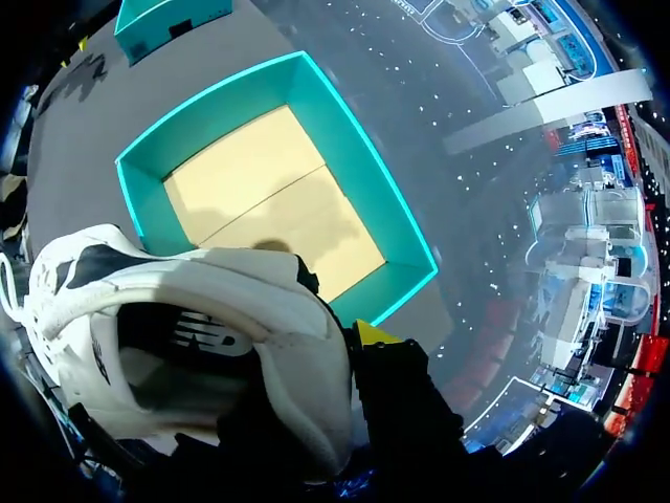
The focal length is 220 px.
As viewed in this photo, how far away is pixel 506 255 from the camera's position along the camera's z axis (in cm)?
54.9

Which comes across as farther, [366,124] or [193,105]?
[366,124]

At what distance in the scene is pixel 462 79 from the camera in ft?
1.610

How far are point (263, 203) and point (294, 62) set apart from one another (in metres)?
0.232

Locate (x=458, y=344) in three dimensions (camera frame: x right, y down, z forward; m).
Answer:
(0.326, 0.283, 0.503)

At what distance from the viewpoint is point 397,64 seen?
0.421m

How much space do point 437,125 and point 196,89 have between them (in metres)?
0.551

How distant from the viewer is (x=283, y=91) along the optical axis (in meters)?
0.302

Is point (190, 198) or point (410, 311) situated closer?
point (190, 198)

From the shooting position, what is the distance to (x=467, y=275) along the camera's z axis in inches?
19.48

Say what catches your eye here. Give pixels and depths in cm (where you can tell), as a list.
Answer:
- white shoe (200,315)
- cardboard floor (252,200): 34.3 cm

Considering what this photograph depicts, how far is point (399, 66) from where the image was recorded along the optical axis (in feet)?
1.387

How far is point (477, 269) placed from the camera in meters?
0.507

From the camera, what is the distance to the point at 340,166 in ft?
1.105

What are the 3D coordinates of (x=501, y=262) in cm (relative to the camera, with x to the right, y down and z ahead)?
(49.3, 6.4, 54.3)

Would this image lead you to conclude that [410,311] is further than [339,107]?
Yes

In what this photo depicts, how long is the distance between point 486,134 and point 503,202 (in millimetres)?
216

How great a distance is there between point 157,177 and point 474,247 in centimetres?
70.9
